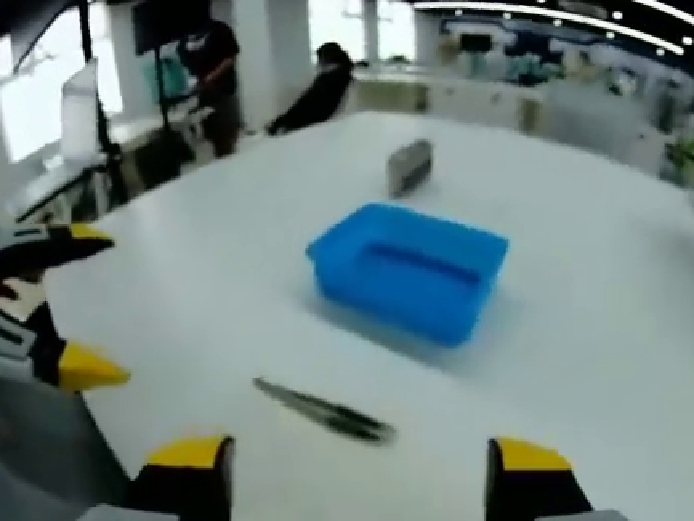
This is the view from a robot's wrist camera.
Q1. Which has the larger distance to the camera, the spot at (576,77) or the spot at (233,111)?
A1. The spot at (576,77).

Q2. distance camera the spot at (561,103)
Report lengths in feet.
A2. About 3.9 ft.

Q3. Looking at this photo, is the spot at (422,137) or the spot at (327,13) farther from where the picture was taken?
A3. The spot at (327,13).

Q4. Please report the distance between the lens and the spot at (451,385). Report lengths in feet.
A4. About 0.8 ft.

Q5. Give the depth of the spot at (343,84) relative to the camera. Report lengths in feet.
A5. About 5.9 ft.

